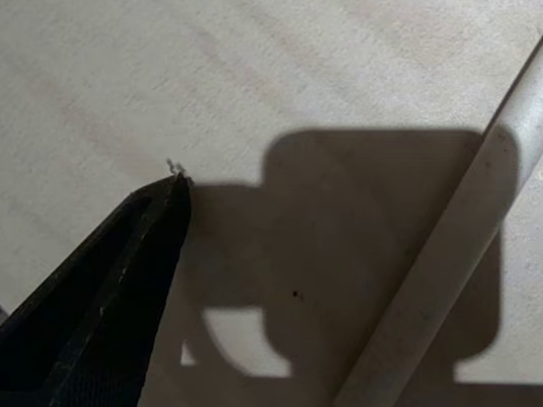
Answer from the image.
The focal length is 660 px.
Q1. Less than 0.3 m from the camera: is that where the pale toothbrush handle at (503, 177) is? Yes or no?
A1. Yes

Q2. Out of the surface at (132, 259) and the surface at (169, 397), which is closer in?
A2. The surface at (132, 259)

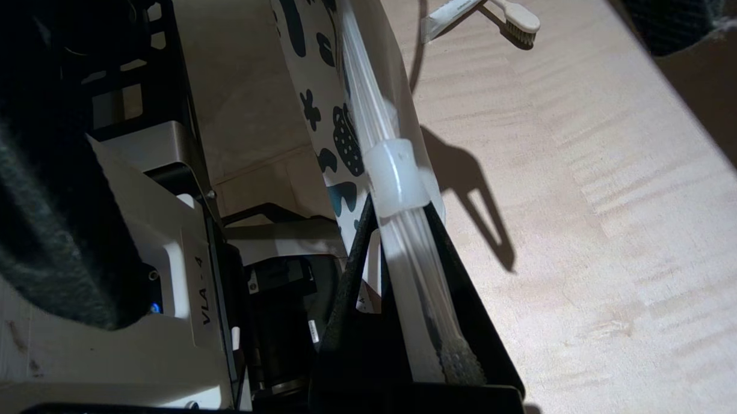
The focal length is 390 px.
Q3. Less than 0.14 m from the camera: is that where the toothbrush at (520, 16) is? Yes or no?
A3. No

Q4. Out of the surface at (315, 179) and the surface at (628, 163), which is closer in?
A4. The surface at (628, 163)

